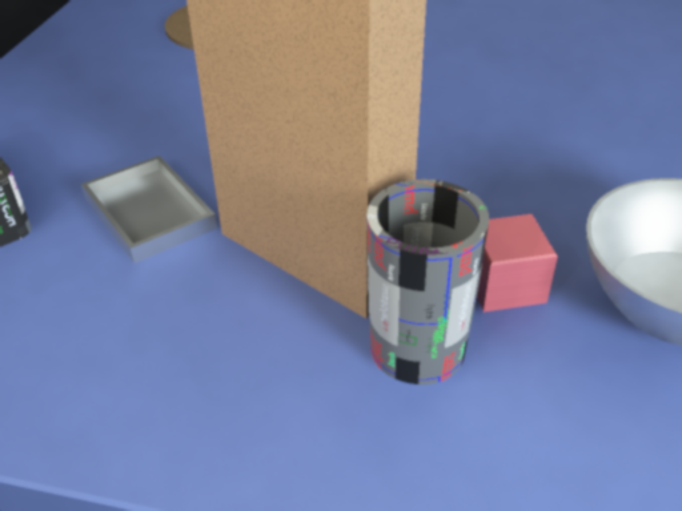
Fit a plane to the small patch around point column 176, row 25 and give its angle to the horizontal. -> 0°
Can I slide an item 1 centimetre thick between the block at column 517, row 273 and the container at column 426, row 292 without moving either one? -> yes
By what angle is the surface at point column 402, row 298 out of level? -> 88°
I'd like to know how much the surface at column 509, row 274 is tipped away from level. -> 90°
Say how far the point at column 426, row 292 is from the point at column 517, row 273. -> 8 centimetres
